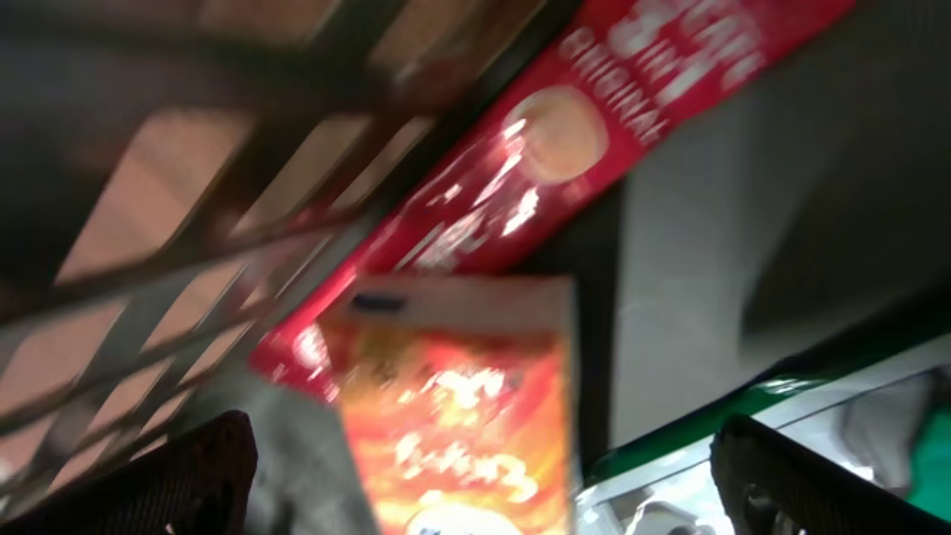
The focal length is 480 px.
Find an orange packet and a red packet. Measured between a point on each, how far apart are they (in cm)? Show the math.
Orange packet: at (462, 416), depth ≈ 9.7 cm
Red packet: at (596, 121), depth ≈ 9.1 cm
Difference in the image plane ≈ 6.3 cm
Depth difference = 9.7 - 9.1 = 0.6 cm
Total distance = sqrt(difference in the image plane^2 + depth difference^2) = sqrt(6.3^2 + 0.6^2) = 6.3 cm
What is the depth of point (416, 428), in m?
0.10
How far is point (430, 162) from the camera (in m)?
0.10
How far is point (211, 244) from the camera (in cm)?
6.8
